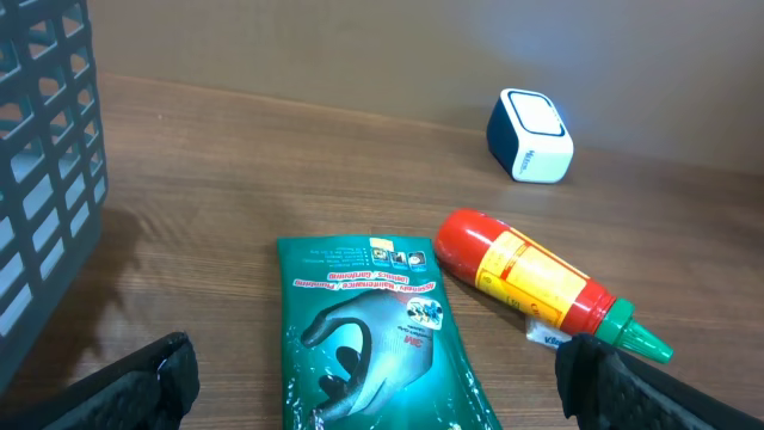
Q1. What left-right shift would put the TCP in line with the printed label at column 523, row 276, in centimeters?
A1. 10.7 cm to the right.

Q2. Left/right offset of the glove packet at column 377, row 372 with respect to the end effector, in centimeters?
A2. 0.4 cm to the left.

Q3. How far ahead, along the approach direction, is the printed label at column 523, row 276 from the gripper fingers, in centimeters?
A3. About 17.6 cm.

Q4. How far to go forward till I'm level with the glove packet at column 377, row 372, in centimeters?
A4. About 10.6 cm.

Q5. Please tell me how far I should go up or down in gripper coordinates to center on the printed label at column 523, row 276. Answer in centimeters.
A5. 10.0 cm down.

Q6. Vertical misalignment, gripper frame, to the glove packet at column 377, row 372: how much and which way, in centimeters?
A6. 12.4 cm down.

